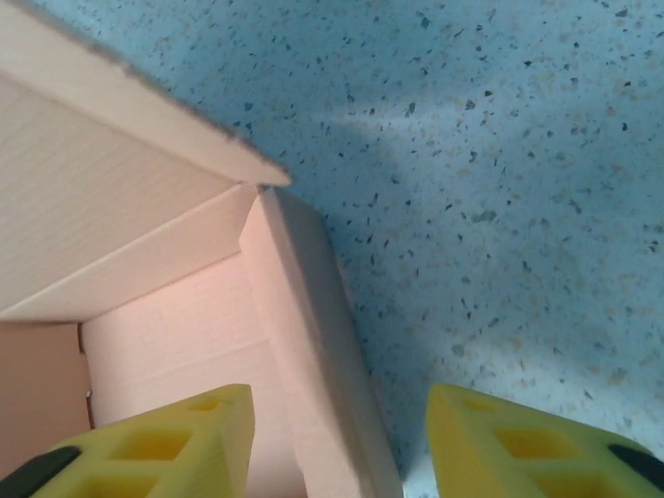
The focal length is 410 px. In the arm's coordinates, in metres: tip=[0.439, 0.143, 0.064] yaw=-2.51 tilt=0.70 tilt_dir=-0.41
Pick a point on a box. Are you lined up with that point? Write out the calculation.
Box: pixel (143, 233)
Where the gripper would land if it went straight down: (397, 370)
Gap right in the image ≈ -0.063 m
Gap up in the image ≈ 0.045 m
Image right, in the arm's axes = (cos(yaw), sin(yaw)) = (cos(-2.51), sin(-2.51)) = (-0.807, -0.590)
Image up, in the arm's axes = (-sin(yaw), cos(yaw)) = (0.590, -0.807)
Move = gap right × image right + gap up × image up = -0.063 × (-0.807, -0.590) + 0.045 × (0.590, -0.807) = (0.077, 0.001) m
Goal = tip + move = (0.439, 0.143) + (0.077, 0.001) = (0.516, 0.144) m
Distance to move = √(0.077² + 0.001²) = 0.077 m
Lined up (within 0.02 m)? 0.077 ≥ 0.02, so no
